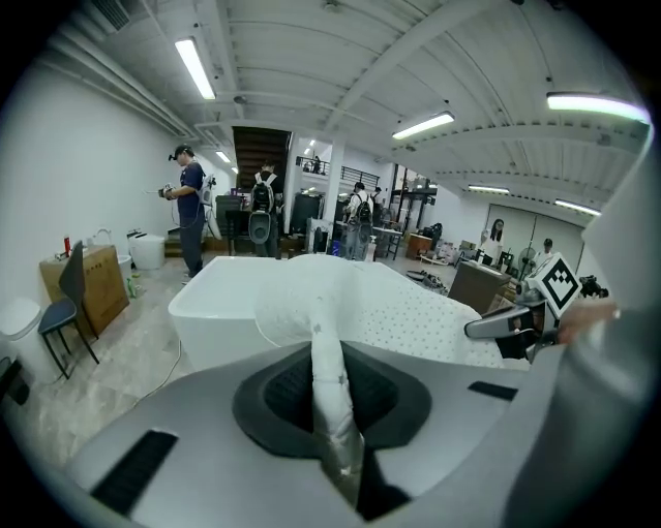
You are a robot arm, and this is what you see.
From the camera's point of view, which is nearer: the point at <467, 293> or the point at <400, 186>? the point at <467, 293>
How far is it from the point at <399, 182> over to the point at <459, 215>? 272 cm
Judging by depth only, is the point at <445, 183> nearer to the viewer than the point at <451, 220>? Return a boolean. true
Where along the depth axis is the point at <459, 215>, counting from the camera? 490 cm
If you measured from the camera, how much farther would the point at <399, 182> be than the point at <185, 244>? 431 cm
